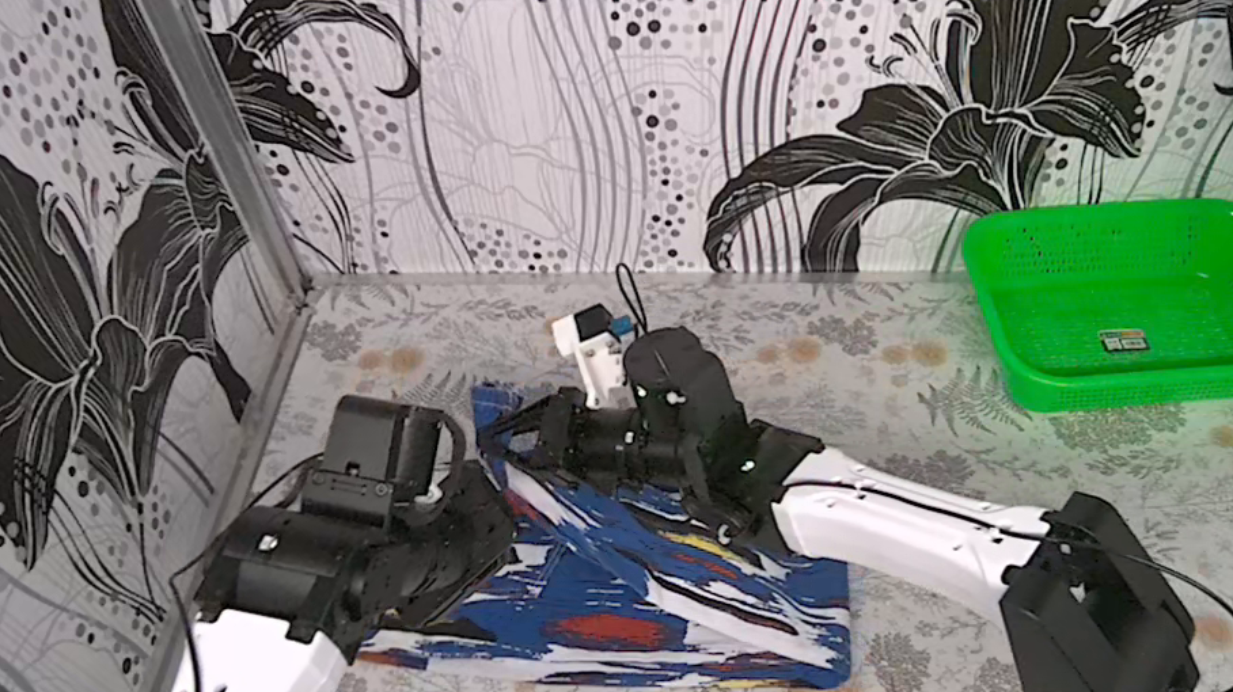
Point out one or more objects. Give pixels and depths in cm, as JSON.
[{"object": "green plastic basket", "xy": [1077, 311], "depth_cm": 119.4}]
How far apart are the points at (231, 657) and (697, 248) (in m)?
0.85
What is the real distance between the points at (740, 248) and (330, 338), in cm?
50.7
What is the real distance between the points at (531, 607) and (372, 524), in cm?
42.0
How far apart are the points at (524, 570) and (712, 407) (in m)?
0.37
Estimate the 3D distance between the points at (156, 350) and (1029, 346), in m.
0.94
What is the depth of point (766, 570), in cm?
92.3
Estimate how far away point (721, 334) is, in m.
1.19
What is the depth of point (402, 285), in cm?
124.0
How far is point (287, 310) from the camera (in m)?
1.28
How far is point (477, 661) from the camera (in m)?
0.91
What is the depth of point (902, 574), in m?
0.61
